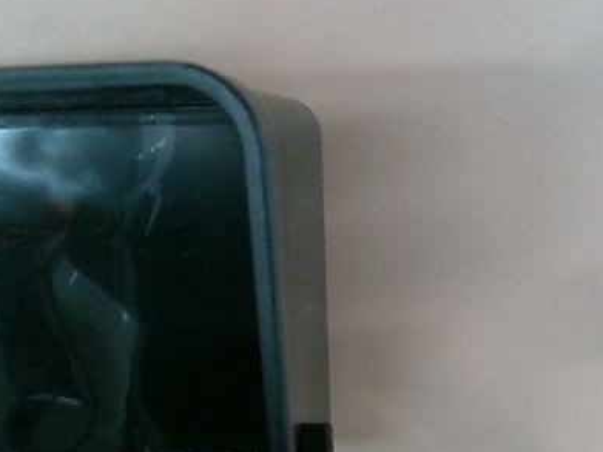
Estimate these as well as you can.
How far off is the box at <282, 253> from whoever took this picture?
4.6 inches

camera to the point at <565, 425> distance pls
9.3 inches

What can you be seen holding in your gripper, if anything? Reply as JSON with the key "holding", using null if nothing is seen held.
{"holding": null}

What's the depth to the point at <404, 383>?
9.8 inches

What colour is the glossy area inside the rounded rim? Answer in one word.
Black

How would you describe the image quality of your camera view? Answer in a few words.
Grainy and slightly soft

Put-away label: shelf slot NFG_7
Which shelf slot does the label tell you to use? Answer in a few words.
Shelf slot NFG_7

